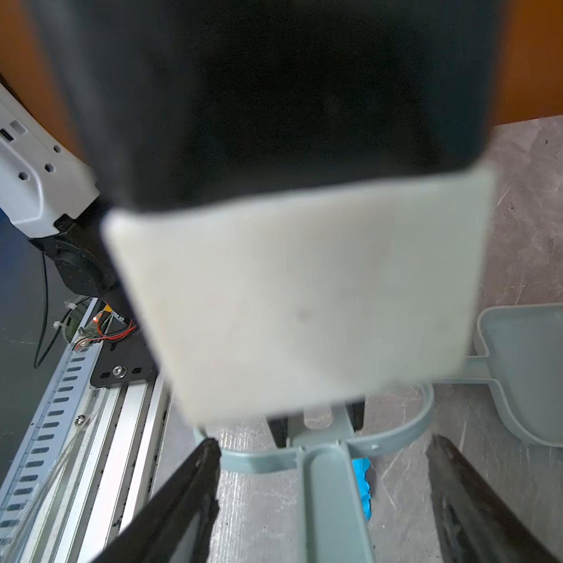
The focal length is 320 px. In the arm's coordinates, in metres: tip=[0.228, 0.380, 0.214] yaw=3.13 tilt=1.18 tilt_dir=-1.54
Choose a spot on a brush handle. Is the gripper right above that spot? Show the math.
Brush handle: at (333, 507)
Going straight down, the gripper lands at: (324, 464)
Error right in the image ~ 0.002 m
Error up in the image ~ -0.011 m
Image right, in the arm's axes = (cos(yaw), sin(yaw)) = (cos(3.13), sin(3.13)) = (-1.000, 0.012)
Image up, in the arm's axes = (-sin(yaw), cos(yaw)) = (-0.012, -1.000)
Move = error right * image right + error up * image up = 0.002 * (-1.000, 0.012) + (-0.011) * (-0.012, -1.000) = (-0.002, 0.011) m
Goal = tip + move = (0.228, 0.380) + (-0.002, 0.011) = (0.226, 0.391) m
Distance to move = sqrt((-0.002)**2 + 0.011**2) = 0.011 m
Lined up (within 0.02 m)? 0.011 < 0.02, so yes
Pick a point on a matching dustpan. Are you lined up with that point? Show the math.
Matching dustpan: at (557, 384)
Going straight down, the gripper lands at: (324, 464)
Error right in the image ~ 0.198 m
Error up in the image ~ 0.089 m
Image right, in the arm's axes = (cos(yaw), sin(yaw)) = (cos(3.13), sin(3.13)) = (-1.000, 0.012)
Image up, in the arm's axes = (-sin(yaw), cos(yaw)) = (-0.012, -1.000)
Move = error right * image right + error up * image up = 0.198 * (-1.000, 0.012) + 0.089 * (-0.012, -1.000) = (-0.199, -0.087) m
Goal = tip + move = (0.228, 0.380) + (-0.199, -0.087) = (0.029, 0.293) m
Distance to move = sqrt((-0.199)**2 + (-0.087)**2) = 0.217 m
Lined up (within 0.02 m)? 0.217 >= 0.02, so no
